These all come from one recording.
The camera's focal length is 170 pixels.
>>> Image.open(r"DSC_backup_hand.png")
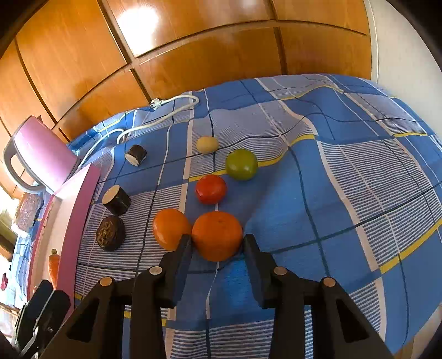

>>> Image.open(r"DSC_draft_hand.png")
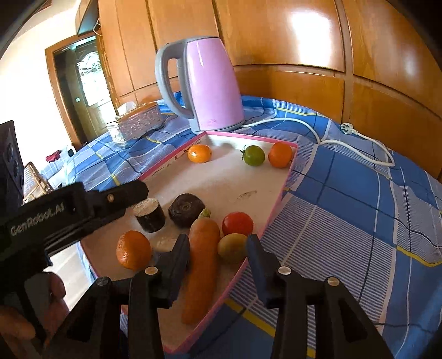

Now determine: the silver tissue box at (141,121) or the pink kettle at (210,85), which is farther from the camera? The silver tissue box is further.
